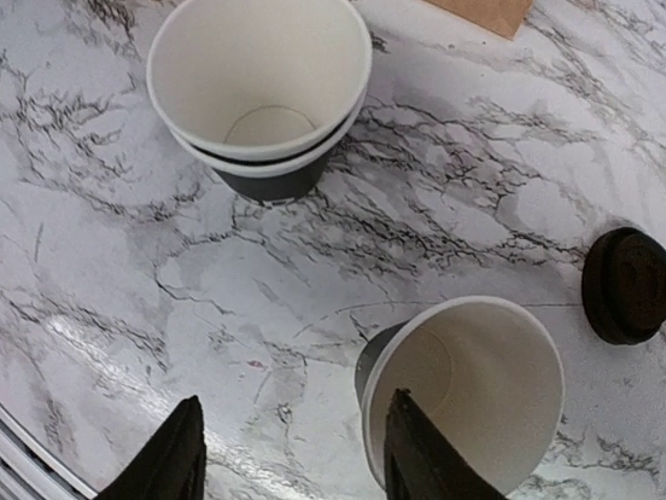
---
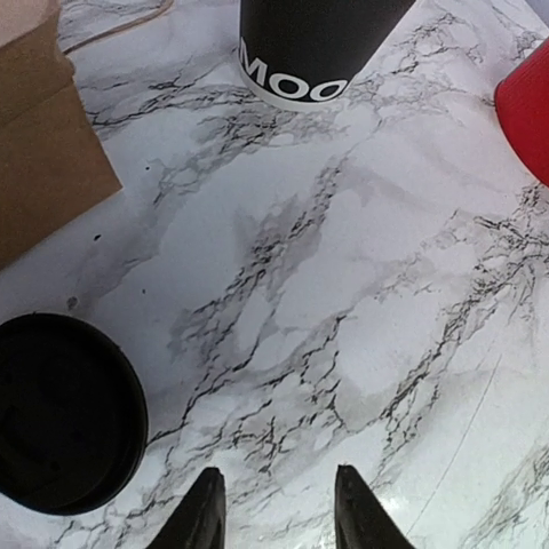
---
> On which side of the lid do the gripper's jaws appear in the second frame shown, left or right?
Right.
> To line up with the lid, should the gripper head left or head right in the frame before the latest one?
Right.
